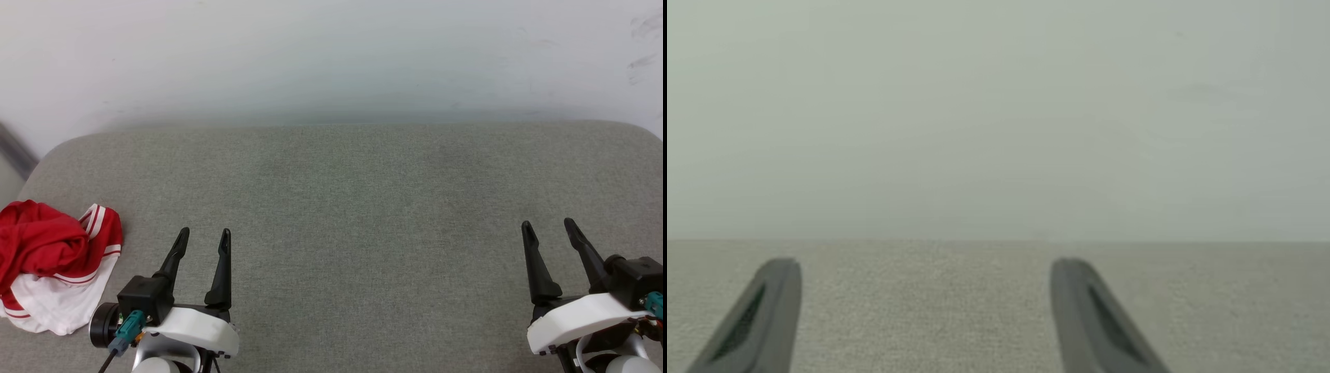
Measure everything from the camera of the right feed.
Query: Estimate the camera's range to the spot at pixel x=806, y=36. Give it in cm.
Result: About 59.8 centimeters.
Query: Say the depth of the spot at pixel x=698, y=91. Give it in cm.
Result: About 62.2 centimeters.
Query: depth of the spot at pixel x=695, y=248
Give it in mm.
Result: About 491 millimeters.
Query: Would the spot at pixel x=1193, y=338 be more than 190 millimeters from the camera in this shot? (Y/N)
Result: Y.
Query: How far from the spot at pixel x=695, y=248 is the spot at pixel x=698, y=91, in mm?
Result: About 206 millimeters.
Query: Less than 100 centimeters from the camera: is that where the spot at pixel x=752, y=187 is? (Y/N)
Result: Y.
